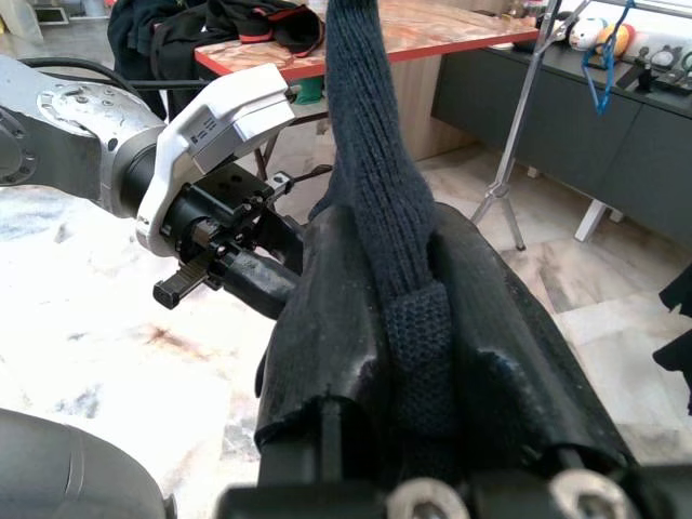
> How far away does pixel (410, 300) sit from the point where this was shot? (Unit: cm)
6.2 centimetres.
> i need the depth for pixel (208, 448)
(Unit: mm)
905 millimetres.
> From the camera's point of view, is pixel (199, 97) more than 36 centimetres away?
Nope.
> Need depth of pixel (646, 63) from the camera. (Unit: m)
1.112 metres.
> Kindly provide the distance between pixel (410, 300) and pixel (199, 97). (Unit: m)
0.151 metres.
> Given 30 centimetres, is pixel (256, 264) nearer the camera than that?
Yep.
